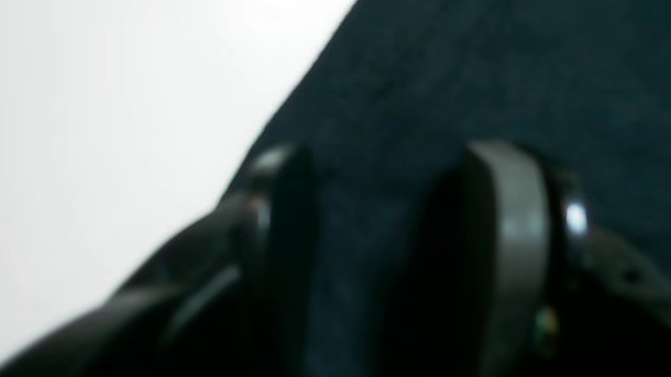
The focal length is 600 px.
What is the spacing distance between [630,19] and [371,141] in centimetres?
6.7

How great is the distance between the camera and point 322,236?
0.125m

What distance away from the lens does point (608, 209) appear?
0.395 ft

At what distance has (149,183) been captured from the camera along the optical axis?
141 millimetres

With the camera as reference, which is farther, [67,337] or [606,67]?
[606,67]

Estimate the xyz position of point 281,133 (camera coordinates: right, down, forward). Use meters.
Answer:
(-0.012, -0.012, 0.137)

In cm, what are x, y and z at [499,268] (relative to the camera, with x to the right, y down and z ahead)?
(2.5, 1.2, 8.9)

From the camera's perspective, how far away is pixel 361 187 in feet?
0.417

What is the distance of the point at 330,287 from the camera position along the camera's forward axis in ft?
0.402

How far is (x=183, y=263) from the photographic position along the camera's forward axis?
9.2 centimetres

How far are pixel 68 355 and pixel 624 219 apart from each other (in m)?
0.104

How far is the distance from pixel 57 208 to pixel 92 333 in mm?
77

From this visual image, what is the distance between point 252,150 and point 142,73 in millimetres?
35

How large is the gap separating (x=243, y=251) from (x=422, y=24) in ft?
0.237

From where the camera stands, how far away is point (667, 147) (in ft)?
0.405

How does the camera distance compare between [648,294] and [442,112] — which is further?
[442,112]

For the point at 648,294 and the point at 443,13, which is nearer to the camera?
the point at 648,294

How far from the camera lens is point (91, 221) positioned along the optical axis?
14.0 centimetres

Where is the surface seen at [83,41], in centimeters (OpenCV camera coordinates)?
(-6.1, -3.5, 15.4)

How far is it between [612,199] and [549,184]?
3.6 cm

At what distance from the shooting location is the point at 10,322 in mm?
135
